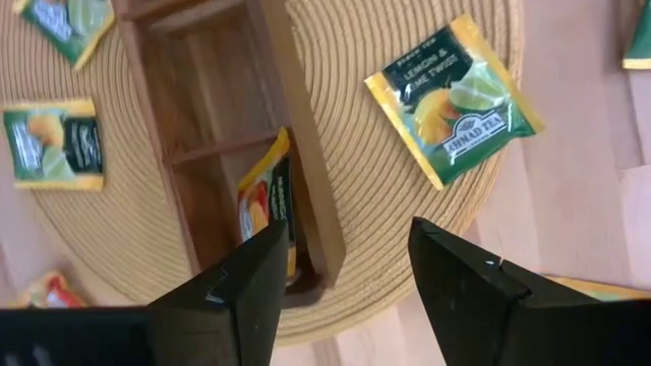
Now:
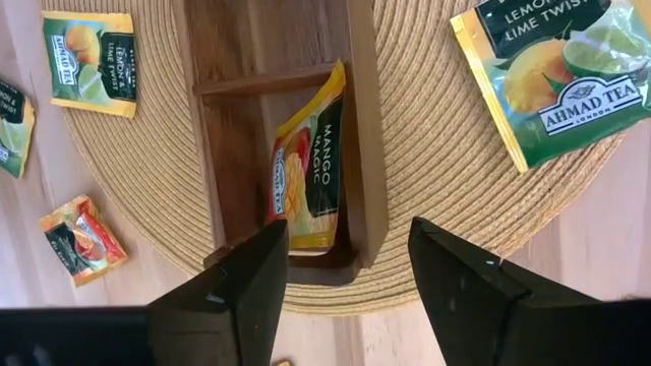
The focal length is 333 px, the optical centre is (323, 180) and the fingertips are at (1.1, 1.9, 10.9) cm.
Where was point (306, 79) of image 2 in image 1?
[258, 142]
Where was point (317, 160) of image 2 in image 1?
[275, 206]
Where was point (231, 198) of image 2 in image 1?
[205, 248]
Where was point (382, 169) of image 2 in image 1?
[333, 203]
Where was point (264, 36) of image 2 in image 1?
[218, 108]
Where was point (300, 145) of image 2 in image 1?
[260, 195]
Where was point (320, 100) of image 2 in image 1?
[272, 156]
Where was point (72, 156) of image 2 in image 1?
[38, 236]
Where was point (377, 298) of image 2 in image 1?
[346, 316]
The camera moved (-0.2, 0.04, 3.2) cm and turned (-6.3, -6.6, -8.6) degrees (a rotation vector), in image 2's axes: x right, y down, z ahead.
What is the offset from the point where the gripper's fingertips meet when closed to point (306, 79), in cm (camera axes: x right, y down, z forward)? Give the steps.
Match in image 1: (258, 142)
Lens distortion: small
With the camera's turn undone = (258, 142) rotated by (6.3, 6.6, 8.6) degrees = (305, 99)
Disparity in y = 99 - 79 = 20 px
Pixels from centre = 99 - 180 = -81 px
Depth = (focal length * move down - pixels from centre * move ahead) / disparity = (333 * 0.04 - (-81) * 3.2) / 20 = (13.32 - (-259.2)) / 20 = 272.52 / 20 = 13.6 cm
Right of the camera = (x - centre x) * depth / focal length = (306 - 323) * 13.6 / 333 = -0.7 cm
Down from the camera = (y - centre y) * depth / focal length = (79 - 180) * 13.6 / 333 = -4.1 cm
From the fingertips = (right, down, depth) - fingertips = (-0.7, -4.1, 13.6) - (1.1, 1.9, 10.9) = (-1.8, -6.0, 2.7) cm
Would the fingertips close on that exact spot? no
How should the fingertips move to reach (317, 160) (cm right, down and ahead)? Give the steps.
Match in image 1: (275, 206)
Lens distortion: small
With the camera's turn undone = (275, 206) rotated by (6.3, 6.6, 8.6) degrees = (313, 165)
Disparity in y = 165 - 160 = 5 px, too small to triangulate
Estimated depth ~ 12.3 cm
Right of the camera = (x - centre x) * depth / focal length = (317 - 323) * 12.3 / 333 = -0.2 cm
Down from the camera = (y - centre y) * depth / focal length = (160 - 180) * 12.3 / 333 = -0.7 cm
From the fingertips = (right, down, depth) - fingertips = (-0.2, -0.7, 12.3) - (1.1, 1.9, 10.9) = (-1.3, -2.6, 1.4) cm
Would the fingertips close on that exact spot? no
